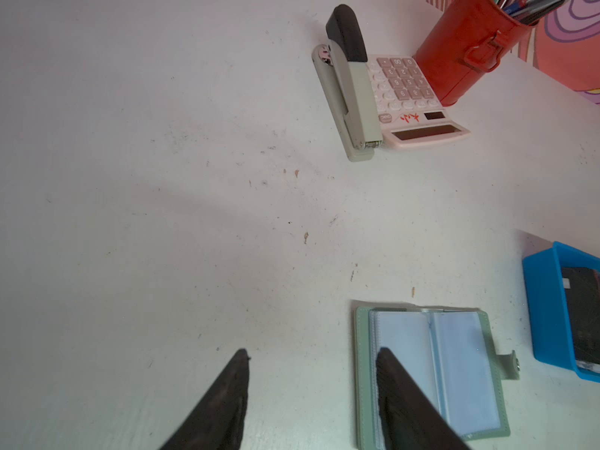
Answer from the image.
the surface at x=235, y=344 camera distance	0.198 meters
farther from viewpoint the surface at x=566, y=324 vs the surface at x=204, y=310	The surface at x=566, y=324
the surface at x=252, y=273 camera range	0.217 meters
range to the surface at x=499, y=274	0.288 meters
